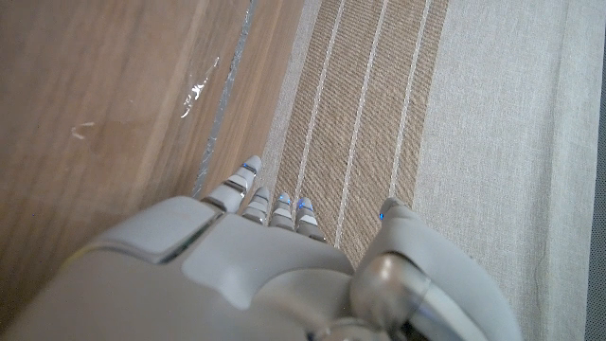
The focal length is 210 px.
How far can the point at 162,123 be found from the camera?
0.15m

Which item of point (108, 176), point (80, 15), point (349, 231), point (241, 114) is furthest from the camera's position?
point (349, 231)

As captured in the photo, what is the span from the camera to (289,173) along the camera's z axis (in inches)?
18.59

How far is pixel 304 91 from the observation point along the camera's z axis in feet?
1.64

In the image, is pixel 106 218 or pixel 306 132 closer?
pixel 106 218

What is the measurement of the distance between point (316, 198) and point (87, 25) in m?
0.41

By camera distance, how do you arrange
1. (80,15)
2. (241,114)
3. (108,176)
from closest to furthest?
(80,15), (108,176), (241,114)

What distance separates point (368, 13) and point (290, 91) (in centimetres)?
27.5

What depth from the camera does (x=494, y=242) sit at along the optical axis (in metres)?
0.47

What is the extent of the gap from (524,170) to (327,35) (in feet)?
1.81

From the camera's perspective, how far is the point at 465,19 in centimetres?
53.2

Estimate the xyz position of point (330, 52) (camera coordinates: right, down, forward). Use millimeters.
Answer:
(78, -279, 514)

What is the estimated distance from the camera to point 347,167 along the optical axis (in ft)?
1.56

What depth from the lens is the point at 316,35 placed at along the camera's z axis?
0.52m

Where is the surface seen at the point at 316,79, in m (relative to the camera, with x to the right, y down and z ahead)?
(0.043, -0.215, 0.505)

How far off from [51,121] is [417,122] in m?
0.57

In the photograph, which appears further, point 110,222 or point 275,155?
point 275,155

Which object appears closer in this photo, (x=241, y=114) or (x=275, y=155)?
(x=241, y=114)

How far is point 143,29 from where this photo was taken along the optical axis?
0.376 feet

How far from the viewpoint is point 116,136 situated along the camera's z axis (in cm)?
11.5

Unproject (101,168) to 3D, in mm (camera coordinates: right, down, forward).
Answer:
(-104, -4, 111)

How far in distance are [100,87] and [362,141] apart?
1.497ft

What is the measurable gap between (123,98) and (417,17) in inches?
25.95
